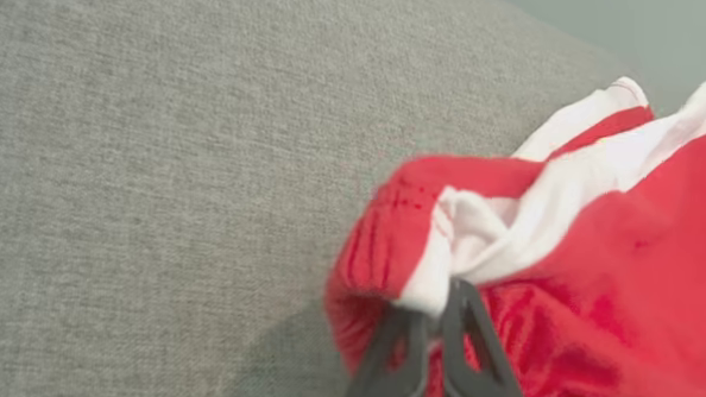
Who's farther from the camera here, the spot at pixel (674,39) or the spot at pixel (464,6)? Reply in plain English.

The spot at pixel (674,39) is the more distant one.

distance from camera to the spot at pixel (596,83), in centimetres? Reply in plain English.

32.3 centimeters.

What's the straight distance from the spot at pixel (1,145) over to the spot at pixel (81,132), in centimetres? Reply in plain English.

Approximately 1.9 centimeters.

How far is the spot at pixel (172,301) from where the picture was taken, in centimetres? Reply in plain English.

I'd say 14.6 centimeters.

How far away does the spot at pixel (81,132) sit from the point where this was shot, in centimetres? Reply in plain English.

16.2 centimeters.

